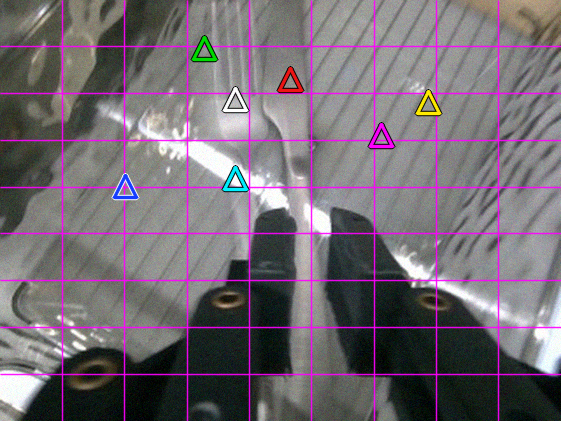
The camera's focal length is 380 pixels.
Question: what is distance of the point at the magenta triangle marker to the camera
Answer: 18.1 centimetres.

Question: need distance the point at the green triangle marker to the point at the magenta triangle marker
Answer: 9.7 centimetres.

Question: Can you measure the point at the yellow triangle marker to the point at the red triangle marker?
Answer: 6.8 centimetres.

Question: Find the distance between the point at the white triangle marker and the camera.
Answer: 18.1 centimetres.

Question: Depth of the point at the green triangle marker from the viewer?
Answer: 18.7 centimetres.

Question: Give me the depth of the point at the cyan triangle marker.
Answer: 17.2 centimetres.

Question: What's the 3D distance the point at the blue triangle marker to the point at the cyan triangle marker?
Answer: 4.9 centimetres.

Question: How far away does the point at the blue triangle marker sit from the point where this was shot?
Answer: 16.7 centimetres.

